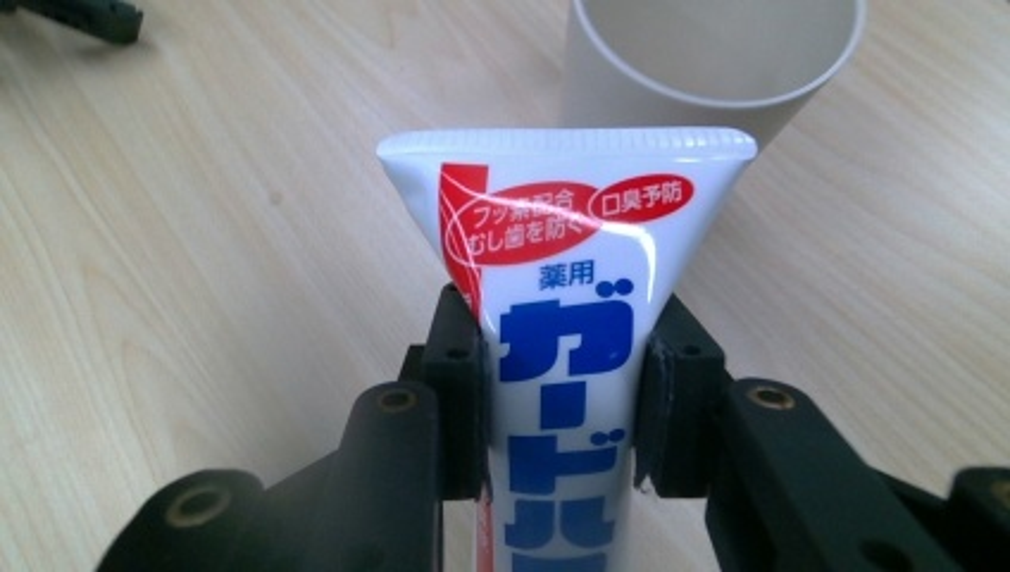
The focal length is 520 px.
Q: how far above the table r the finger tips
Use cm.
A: 9.2
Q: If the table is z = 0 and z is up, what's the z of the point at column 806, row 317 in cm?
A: 0.0
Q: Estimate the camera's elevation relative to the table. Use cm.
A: 20.1
